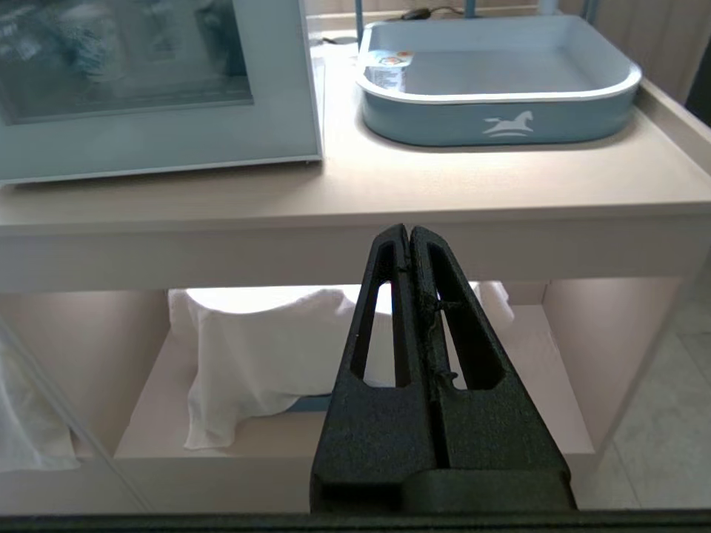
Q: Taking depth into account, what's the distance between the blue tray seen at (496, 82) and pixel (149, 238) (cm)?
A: 53.1 centimeters
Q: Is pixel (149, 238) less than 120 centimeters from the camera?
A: yes
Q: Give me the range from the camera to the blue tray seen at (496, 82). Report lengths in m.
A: 0.712 meters
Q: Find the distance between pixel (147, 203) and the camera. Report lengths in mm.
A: 506 millimeters
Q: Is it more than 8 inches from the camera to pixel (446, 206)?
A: yes
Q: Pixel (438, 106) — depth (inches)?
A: 21.2 inches
